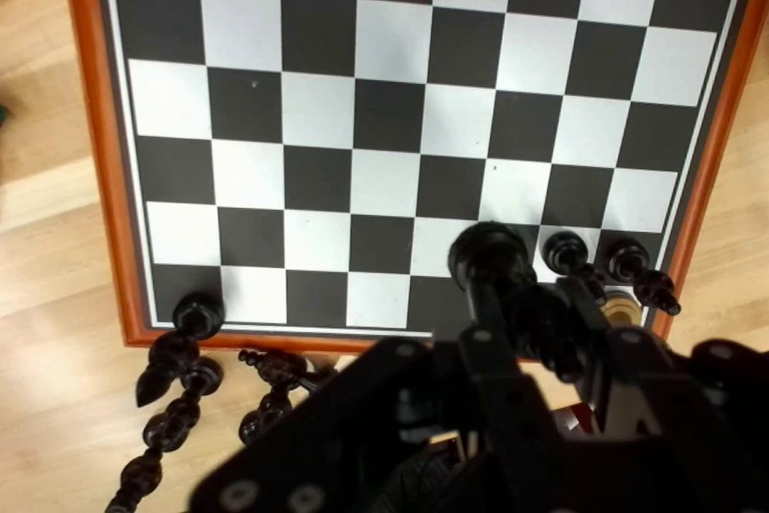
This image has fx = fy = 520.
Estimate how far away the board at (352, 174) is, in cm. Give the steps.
Actual span ≈ 34.6 cm
Opposite edges: (119, 174), (700, 174)
Apparent span = 700 - 119 = 581 px
Distance from the camera = focal length × actual span / apparent span = 520 × 34.6 / 581 = 31.0 cm
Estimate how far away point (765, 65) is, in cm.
31.6
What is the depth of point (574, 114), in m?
0.302
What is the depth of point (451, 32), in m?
0.282
